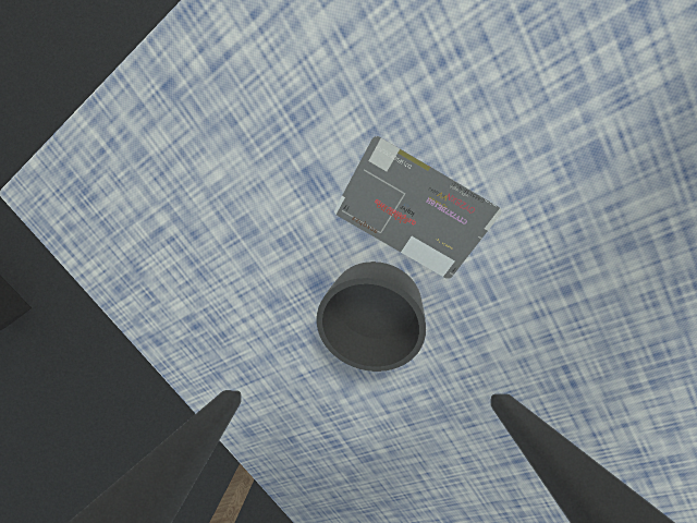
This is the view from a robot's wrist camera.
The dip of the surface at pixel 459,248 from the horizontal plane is 0°.
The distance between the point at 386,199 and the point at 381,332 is 9.5 cm.
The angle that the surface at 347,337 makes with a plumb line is 6°.
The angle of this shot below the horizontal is 63°.
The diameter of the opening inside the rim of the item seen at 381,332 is 6.0 cm.
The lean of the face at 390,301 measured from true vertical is 90°.
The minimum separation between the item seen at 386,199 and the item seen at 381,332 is 1.0 cm.
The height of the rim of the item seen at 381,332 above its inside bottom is 2.7 cm.
